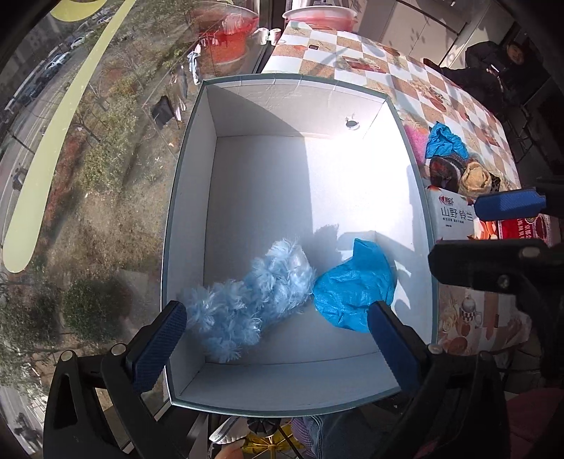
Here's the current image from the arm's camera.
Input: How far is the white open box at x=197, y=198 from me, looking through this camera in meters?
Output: The white open box at x=197, y=198 sits about 0.196 m away.
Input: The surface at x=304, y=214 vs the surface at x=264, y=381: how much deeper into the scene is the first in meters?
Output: Estimated 0.082 m.
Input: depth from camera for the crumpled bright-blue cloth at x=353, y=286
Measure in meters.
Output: About 0.181 m from the camera.
